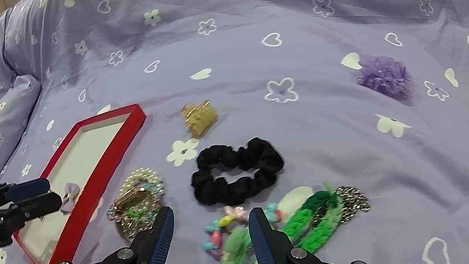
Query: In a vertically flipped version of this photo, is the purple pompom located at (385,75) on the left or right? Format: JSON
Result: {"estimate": "right"}
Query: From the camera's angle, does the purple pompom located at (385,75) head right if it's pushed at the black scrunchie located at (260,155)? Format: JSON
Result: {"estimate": "no"}
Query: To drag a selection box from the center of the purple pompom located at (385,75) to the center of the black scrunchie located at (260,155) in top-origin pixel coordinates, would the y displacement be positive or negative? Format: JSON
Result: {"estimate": "positive"}
